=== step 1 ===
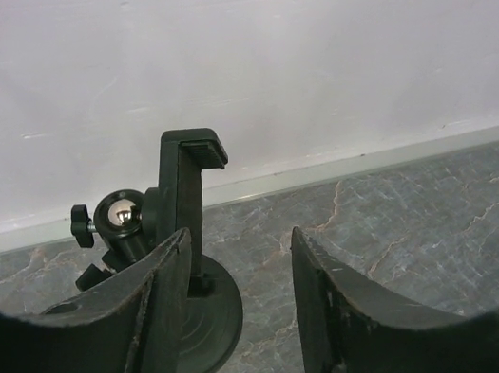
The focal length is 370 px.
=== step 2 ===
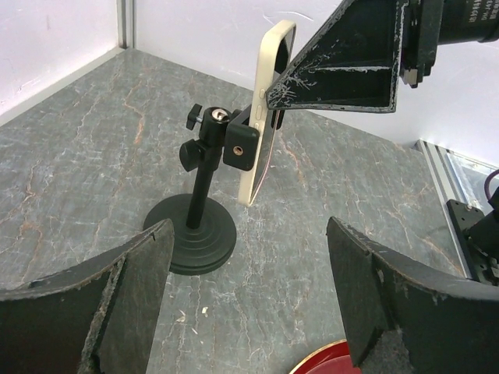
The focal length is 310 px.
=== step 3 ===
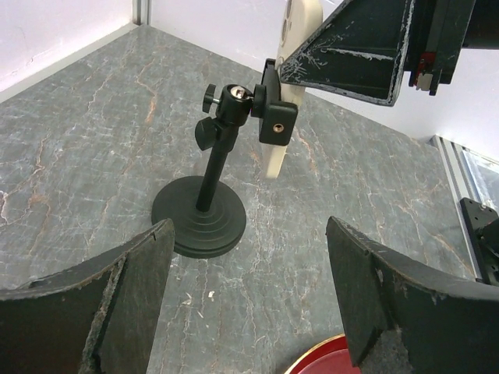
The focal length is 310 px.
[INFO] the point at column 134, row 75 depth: 52cm
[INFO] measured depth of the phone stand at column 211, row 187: 32cm
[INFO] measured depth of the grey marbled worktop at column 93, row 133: 41cm
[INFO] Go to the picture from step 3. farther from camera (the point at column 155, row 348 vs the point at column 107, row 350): the point at column 155, row 348
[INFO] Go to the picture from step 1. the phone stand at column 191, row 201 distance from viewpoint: 17cm
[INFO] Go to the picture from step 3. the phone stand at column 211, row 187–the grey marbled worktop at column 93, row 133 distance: 21cm
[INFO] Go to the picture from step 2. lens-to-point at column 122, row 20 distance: 67cm
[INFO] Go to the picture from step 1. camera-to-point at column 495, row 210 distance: 39cm
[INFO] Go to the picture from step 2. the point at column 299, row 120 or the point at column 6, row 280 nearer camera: the point at column 6, row 280
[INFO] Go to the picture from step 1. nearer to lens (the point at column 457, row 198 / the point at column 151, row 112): the point at column 151, row 112
